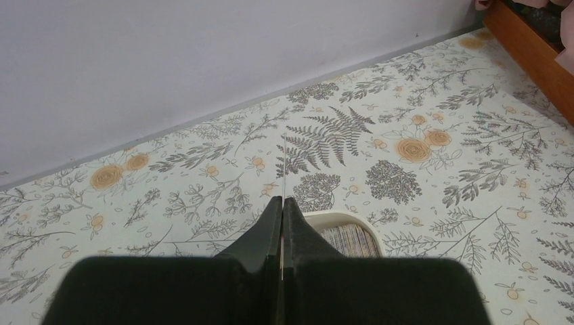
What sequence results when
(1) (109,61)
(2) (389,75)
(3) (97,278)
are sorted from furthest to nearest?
(2) (389,75) → (1) (109,61) → (3) (97,278)

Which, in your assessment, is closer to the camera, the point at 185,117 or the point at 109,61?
the point at 109,61

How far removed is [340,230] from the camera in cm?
21.6

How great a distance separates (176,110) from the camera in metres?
0.414

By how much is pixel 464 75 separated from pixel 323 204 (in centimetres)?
32.4

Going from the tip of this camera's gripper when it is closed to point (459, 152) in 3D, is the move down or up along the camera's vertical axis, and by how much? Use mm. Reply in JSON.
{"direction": "up", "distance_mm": 34}

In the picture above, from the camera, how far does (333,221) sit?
8.75 inches

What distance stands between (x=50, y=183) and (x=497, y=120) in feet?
1.924

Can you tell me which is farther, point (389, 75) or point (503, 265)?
point (389, 75)

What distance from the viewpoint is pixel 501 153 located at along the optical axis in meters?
0.346

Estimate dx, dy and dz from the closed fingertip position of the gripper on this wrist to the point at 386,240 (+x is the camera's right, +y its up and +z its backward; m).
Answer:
(0.099, -0.056, -0.138)

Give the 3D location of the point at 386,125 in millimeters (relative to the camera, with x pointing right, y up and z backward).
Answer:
(132, 54, -390)

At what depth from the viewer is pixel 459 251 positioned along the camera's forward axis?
27.5cm

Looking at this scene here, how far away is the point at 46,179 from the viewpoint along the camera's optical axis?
369 mm

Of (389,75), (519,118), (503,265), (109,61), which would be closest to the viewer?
(503,265)

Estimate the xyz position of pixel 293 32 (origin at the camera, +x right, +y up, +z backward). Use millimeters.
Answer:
(7, 186, -406)

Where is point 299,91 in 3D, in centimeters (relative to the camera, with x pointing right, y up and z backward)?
(1.7, 11.4, -44.9)

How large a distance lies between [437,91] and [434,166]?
5.81 inches

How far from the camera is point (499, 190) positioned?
1.030 feet

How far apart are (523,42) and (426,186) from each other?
315 millimetres

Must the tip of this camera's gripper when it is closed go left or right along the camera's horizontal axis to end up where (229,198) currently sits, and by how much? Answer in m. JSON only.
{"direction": "left", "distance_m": 0.066}

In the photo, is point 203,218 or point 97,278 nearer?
point 97,278

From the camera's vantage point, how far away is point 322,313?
0.098 ft

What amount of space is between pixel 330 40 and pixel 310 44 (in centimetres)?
3.5

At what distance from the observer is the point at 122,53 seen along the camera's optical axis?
33.0 cm

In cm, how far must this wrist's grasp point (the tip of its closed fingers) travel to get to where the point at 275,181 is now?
19.4

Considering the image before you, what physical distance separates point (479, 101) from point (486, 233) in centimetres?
21.5
